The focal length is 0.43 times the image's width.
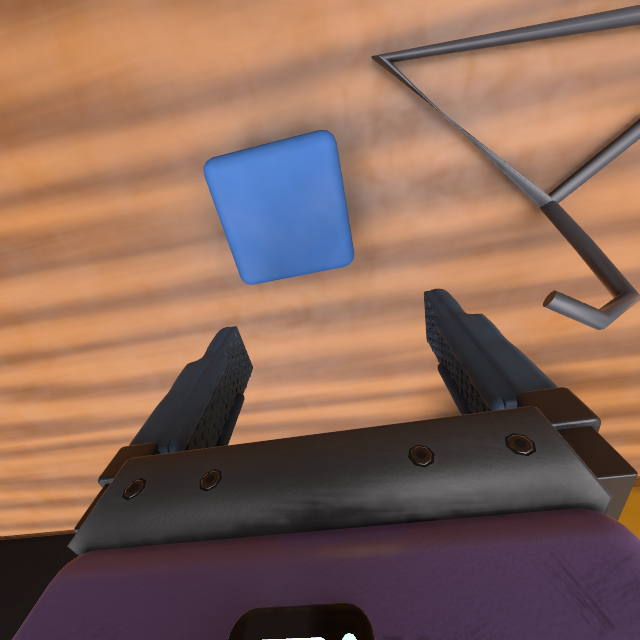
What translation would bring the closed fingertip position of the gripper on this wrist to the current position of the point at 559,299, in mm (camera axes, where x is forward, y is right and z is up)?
(-3, 116, 17)

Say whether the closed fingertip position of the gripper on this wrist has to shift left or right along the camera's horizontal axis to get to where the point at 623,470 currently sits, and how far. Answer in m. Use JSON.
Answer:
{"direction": "right", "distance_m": 0.051}

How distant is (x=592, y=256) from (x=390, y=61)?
173mm

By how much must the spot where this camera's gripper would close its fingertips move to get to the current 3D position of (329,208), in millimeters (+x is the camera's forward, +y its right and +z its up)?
(22, 0, 73)

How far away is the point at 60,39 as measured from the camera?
18.8 centimetres

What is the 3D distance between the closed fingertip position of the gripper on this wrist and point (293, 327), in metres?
0.134

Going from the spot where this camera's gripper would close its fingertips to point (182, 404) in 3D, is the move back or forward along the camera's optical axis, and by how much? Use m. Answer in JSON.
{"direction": "back", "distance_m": 0.050}

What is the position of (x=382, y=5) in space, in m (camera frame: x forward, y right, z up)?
(0.177, 0.038, 0.189)

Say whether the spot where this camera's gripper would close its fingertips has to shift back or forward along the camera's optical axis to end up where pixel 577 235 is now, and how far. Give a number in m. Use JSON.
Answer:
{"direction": "forward", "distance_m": 0.038}

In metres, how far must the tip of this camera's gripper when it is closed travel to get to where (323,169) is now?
0.092

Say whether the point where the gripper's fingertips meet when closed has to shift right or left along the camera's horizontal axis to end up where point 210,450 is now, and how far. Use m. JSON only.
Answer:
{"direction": "left", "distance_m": 0.032}

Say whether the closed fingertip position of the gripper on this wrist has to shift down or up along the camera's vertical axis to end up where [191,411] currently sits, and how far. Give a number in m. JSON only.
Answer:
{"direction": "down", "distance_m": 0.025}

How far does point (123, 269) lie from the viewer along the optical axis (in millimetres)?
260

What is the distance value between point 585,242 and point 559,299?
0.070m

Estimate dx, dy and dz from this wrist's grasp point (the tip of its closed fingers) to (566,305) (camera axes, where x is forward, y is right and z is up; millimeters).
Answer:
(-4, 119, 14)

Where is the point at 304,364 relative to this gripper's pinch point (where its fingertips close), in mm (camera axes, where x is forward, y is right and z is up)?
(150, -22, -39)

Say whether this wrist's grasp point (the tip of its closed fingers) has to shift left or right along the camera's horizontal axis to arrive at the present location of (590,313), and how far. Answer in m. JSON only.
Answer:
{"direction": "right", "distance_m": 0.129}

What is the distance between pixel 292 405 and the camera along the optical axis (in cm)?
33.1

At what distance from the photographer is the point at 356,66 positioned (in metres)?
0.190

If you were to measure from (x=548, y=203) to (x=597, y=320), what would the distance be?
112mm
